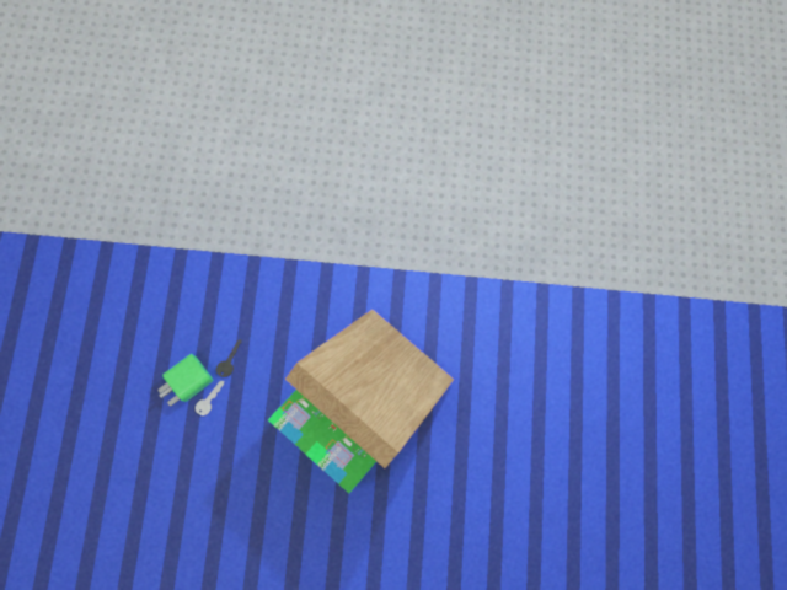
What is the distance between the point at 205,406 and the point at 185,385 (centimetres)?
4.5 centimetres
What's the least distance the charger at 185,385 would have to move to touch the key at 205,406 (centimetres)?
0.7 centimetres
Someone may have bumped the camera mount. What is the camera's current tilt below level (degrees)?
76°
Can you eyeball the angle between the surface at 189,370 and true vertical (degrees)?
90°
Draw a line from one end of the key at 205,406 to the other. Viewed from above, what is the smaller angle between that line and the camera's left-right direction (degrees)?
55°
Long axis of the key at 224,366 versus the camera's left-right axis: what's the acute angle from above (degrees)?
55°
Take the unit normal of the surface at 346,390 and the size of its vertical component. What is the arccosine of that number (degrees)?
52°
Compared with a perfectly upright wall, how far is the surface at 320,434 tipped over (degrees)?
90°
